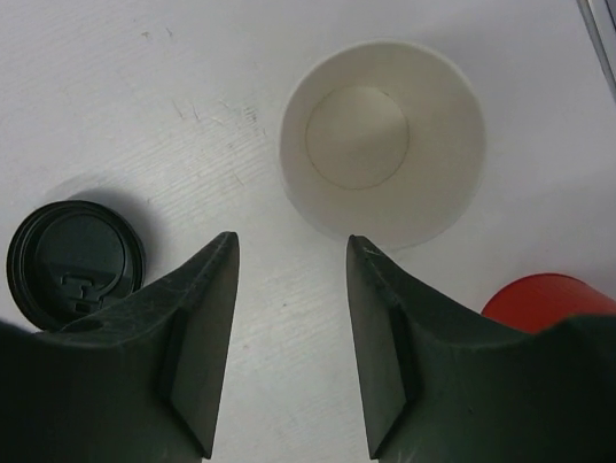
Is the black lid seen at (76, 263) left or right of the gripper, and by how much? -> left by 6.0 in
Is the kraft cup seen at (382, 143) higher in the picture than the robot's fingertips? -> yes
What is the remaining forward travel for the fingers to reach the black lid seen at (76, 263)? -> approximately 3.1 in
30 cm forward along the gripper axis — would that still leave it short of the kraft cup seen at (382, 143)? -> no
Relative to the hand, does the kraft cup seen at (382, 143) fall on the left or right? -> right
